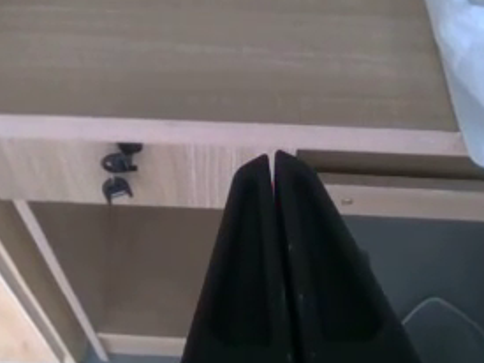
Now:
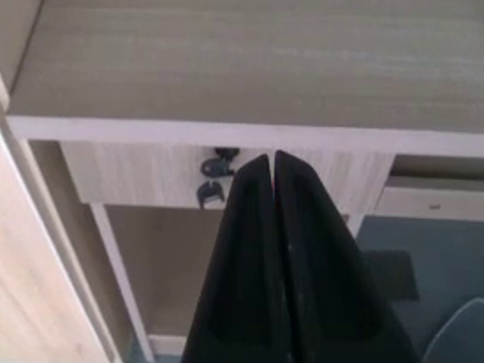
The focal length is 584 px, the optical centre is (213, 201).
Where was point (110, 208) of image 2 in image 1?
[33, 205]
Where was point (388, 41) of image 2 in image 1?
[291, 37]
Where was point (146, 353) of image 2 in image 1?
[99, 351]
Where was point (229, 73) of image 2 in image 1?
[129, 69]
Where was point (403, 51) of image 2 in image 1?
[305, 48]
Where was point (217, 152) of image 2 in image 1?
[120, 147]
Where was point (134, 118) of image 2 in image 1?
[29, 114]
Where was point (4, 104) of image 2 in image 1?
out of view
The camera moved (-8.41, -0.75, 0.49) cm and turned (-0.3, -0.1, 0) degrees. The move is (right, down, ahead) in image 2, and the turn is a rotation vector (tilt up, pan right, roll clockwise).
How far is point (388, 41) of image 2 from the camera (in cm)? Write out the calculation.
Same point in image 1: (291, 37)
Lens distortion: small
Corrected for the turn = (291, 37) rotated by (0.3, 0.1, 0) degrees = (292, 34)
Parallax in x = 292 - 388 = -96 px
Pixels from centre = 292 - 213 = 79 px
Depth = (focal length · move right - pixels from centre · move ahead) / parallax = (584 · (-8.41) - 79 · 0.49) / (-96) = (-4911.44 - 38.71) / (-96) = -4950.15 / (-96) = 51.6 cm
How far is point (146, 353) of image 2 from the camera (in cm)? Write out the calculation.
Same point in image 1: (99, 351)
Lens distortion: small
Corrected for the turn = (99, 351) rotated by (0.3, 0.1, 0) degrees = (100, 348)
Parallax in x = 100 - 146 = -46 px
Pixels from centre = 100 - 213 = -113 px
Depth = (focal length · move right - pixels from centre · move ahead) / parallax = (584 · (-8.41) - (-113) · 0.49) / (-46) = (-4911.44 - (-55.37)) / (-46) = -4856.07 / (-46) = 105.6 cm
